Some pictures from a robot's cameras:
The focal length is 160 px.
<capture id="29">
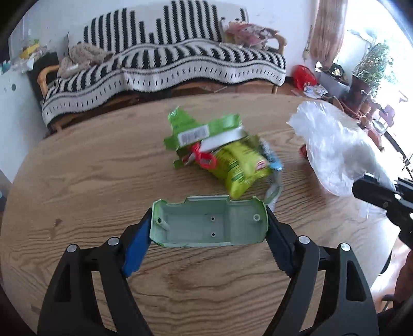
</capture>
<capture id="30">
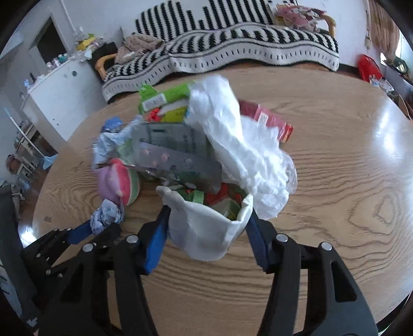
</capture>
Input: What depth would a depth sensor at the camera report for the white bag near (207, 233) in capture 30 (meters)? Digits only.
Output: 0.094
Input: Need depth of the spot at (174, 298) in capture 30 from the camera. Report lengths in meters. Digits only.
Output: 0.115
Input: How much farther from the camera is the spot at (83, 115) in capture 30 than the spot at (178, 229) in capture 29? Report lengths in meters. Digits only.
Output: 1.023
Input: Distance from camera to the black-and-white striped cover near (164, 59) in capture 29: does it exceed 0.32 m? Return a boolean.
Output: True
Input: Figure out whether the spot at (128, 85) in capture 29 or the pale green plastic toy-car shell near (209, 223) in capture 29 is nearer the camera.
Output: pale green plastic toy-car shell near (209, 223) in capture 29
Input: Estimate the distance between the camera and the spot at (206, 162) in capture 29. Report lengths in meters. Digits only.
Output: 0.184
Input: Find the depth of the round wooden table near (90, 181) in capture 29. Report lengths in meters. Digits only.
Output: 0.206
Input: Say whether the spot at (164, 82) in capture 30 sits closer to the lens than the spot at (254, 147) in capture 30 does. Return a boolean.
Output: False
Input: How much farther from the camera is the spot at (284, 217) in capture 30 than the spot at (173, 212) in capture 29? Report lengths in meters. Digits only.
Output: 0.038
